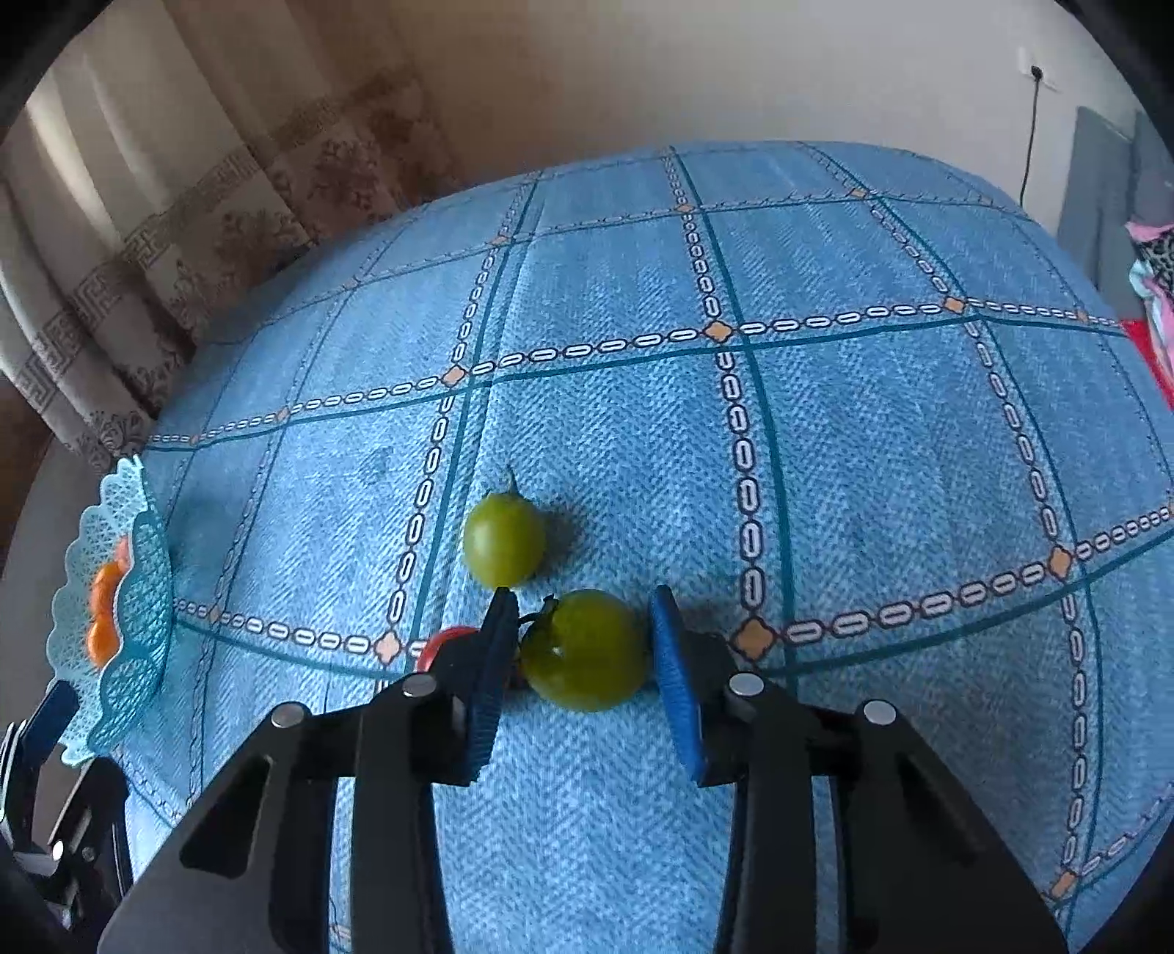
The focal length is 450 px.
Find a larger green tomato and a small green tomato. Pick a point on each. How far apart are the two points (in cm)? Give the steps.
Larger green tomato: pixel (585, 650), depth ≈ 10.8 cm
Small green tomato: pixel (504, 540), depth ≈ 13.7 cm
Difference across the image ≈ 3.5 cm
Depth difference = 13.7 - 10.8 = 2.9 cm
Distance = √(difference across the image² + depth difference²) = √(3.5² + 2.9²) = 4.5 cm
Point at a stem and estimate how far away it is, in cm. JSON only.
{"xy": [546, 613], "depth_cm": 11.4}
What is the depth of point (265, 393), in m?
0.255
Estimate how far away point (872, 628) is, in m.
0.112
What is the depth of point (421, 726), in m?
0.070
